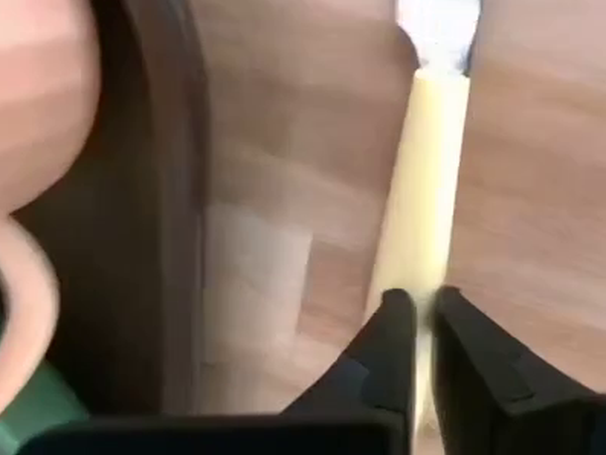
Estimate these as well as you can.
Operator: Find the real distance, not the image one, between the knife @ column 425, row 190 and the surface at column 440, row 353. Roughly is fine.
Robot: Approx. 3 cm
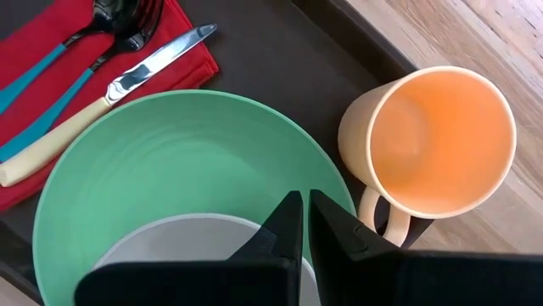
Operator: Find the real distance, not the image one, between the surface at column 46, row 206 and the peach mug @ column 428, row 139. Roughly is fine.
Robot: Approx. 32 cm
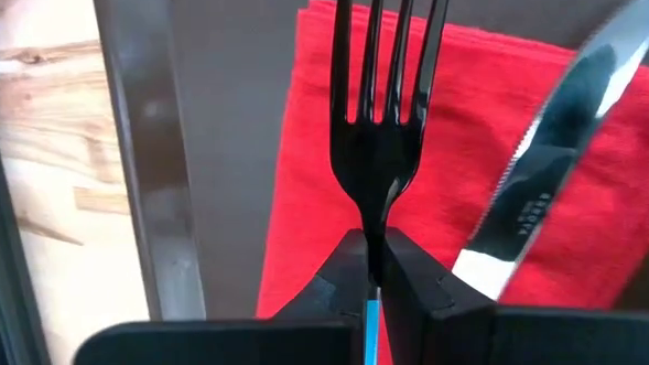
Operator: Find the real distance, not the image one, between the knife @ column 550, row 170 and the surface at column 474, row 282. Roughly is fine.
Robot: Approx. 4 cm
